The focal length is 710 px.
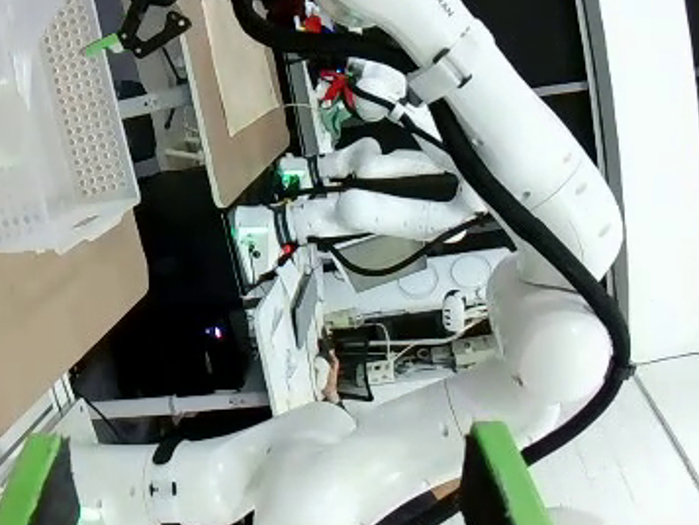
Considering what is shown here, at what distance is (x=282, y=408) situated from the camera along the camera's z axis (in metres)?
2.016

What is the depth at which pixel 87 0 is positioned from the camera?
0.698 meters

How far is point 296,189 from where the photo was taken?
2.617 meters

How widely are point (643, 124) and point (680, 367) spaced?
1671 mm

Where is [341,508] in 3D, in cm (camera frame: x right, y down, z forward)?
(-0.5, 25.4, 70.4)

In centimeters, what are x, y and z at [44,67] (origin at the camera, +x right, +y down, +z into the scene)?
(-33.5, -21.7, 71.3)

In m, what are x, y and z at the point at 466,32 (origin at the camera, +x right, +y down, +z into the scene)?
(0.101, -0.191, 0.568)

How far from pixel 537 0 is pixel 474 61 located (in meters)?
4.524

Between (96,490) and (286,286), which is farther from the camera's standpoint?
(286,286)

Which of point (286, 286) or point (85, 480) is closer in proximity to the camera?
point (85, 480)

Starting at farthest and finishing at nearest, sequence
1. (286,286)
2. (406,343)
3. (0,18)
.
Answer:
(406,343), (286,286), (0,18)

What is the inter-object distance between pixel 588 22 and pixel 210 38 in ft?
11.442

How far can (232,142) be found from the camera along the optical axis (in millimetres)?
1943

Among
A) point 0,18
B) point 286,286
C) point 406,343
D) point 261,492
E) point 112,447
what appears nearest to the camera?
point 0,18

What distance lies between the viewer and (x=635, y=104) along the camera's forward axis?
451.1cm

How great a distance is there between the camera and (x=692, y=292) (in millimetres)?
4815

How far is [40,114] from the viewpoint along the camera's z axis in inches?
27.66

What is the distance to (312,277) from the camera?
2.587 metres

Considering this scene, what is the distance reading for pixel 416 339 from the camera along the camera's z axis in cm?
469.7

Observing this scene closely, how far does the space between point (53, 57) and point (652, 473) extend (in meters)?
3.768

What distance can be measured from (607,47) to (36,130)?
4.464 m

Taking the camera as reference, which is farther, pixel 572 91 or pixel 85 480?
pixel 572 91

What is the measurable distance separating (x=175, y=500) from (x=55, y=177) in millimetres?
395
